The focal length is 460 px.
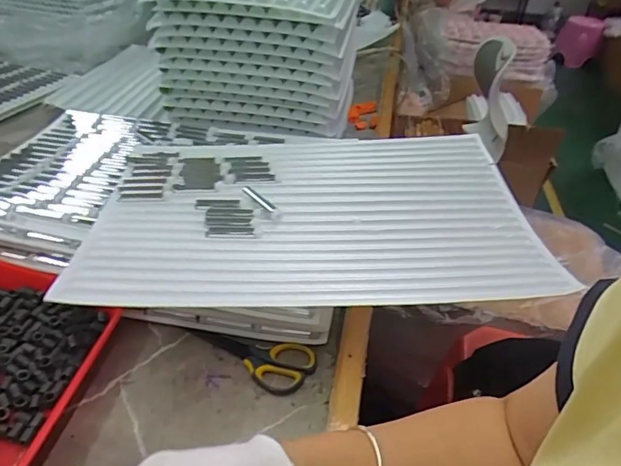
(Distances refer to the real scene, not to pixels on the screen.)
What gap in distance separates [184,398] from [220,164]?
303 mm

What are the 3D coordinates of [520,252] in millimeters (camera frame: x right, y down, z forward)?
(228, 21, 501)

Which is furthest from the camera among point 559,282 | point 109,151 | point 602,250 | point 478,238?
point 602,250

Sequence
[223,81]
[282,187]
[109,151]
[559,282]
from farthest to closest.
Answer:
[223,81] > [109,151] > [282,187] > [559,282]

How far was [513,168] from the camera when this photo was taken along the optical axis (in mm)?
1659

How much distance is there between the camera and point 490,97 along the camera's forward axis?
127.4 cm

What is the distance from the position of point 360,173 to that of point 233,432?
1.142 ft

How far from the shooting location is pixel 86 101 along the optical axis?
38.51 inches

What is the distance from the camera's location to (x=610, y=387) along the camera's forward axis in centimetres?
22.1

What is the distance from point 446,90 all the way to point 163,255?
6.237 feet

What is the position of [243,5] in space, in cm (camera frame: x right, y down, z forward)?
(-10.2, -34.7, 70.3)

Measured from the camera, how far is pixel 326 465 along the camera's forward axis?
0.28 m

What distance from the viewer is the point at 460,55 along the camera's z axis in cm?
200.2

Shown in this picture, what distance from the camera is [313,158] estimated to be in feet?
2.17

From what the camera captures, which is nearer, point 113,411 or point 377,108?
point 113,411

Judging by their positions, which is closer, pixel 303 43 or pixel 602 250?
pixel 303 43

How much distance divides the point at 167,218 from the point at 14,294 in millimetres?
186

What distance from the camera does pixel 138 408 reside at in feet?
1.50

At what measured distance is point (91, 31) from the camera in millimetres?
1136

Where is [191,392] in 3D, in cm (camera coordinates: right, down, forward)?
(-12.2, 16.4, 47.9)

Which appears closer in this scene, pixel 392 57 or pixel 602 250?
pixel 602 250

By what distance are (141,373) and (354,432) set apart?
27.0 cm

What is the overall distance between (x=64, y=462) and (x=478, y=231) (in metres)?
0.47
